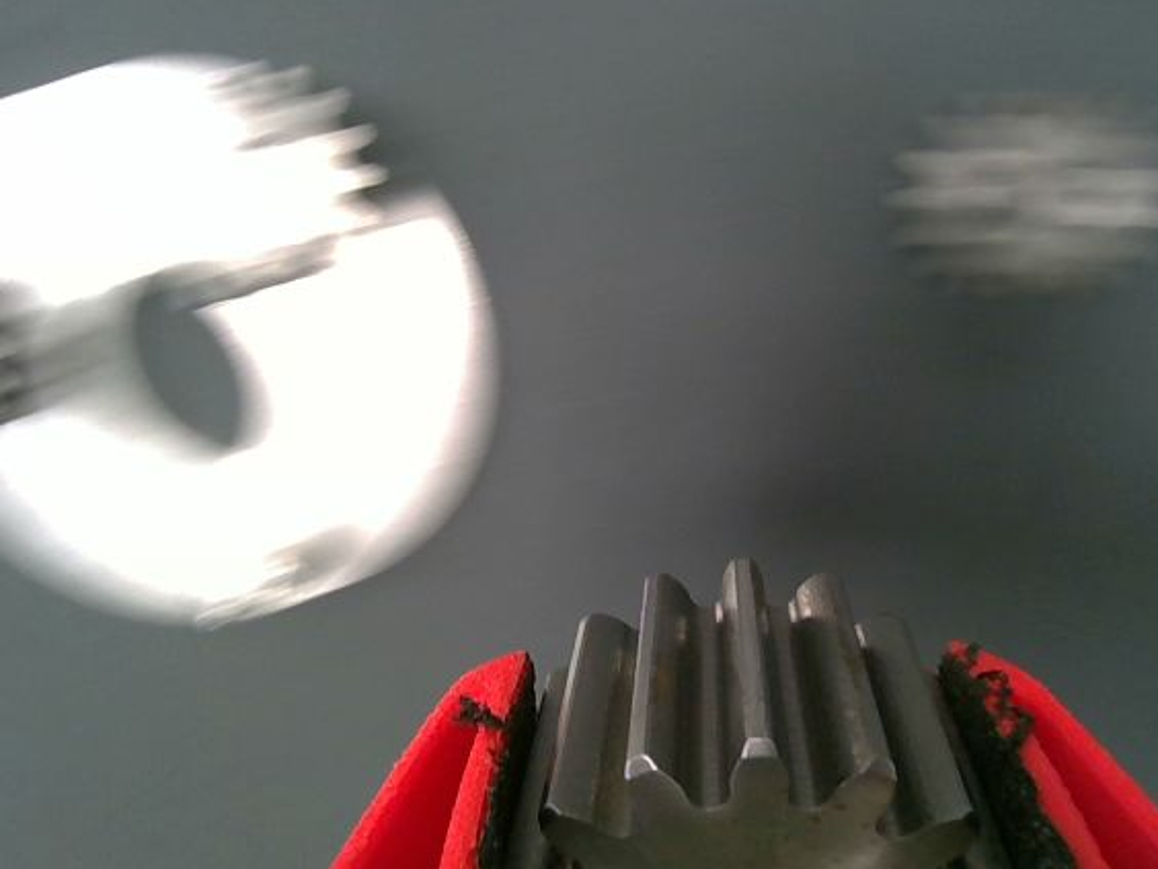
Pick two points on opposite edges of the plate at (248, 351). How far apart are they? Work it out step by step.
Actual span ≈ 14.8 cm
Edge pixels: (248, 62), (248, 619)
Span in pixels = 619 − 62 = 557 px
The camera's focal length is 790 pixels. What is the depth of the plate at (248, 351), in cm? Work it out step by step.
Distance from the camera = focal length × actual span ÷ span in pixels = 790 × 14.8 ÷ 557 = 21.0 cm
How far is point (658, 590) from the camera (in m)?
0.092
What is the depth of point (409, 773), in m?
0.073
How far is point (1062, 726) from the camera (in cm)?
7.7
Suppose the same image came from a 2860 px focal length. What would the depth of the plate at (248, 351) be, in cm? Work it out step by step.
Distance from the camera = focal length × actual span ÷ span in pixels = 2860 × 14.8 ÷ 557 = 76.0 cm
